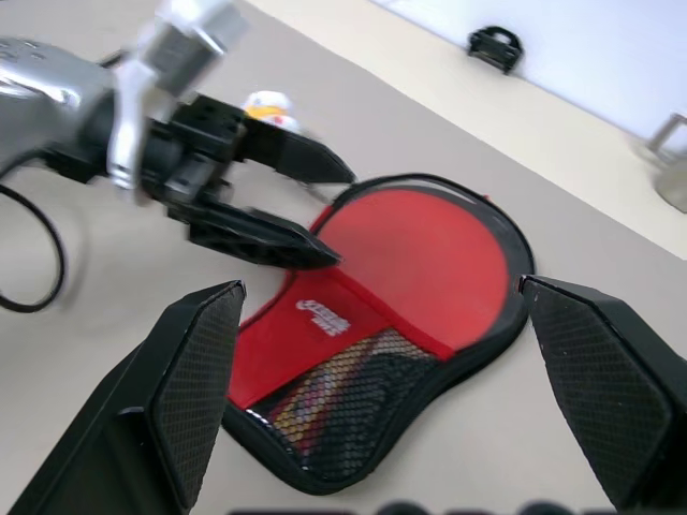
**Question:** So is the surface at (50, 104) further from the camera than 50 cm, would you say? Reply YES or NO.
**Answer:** NO.

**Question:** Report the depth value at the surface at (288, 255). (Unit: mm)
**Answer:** About 249 mm.

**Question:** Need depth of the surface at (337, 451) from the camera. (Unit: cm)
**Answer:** About 24 cm.

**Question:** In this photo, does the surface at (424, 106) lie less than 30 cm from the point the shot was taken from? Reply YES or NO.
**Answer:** NO.

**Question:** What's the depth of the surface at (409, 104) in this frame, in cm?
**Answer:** About 53 cm.

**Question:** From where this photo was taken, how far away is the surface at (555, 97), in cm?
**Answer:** About 62 cm.

